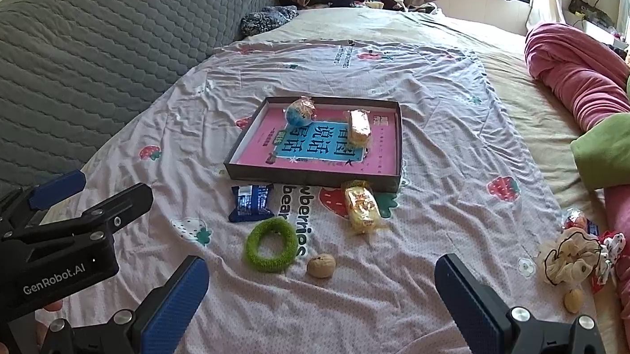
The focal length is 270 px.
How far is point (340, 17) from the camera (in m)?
1.33
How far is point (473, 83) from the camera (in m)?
0.66
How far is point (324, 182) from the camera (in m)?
0.45
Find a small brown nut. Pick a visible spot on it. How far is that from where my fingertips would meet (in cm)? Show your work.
Where the fingertips would meet: at (325, 253), depth ≈ 12.9 cm
Small brown nut: at (320, 265), depth ≈ 31.5 cm
Ahead = object depth - fingertip depth = 31.5 - 12.9 = 18.6 cm
Right of the fingertips ≈ -0.4 cm
Down from the fingertips ≈ 6.8 cm
Distance = √(ahead² + right² + down²) = √(18.6² + (-0.4)² + 6.8²) = 19.8 cm
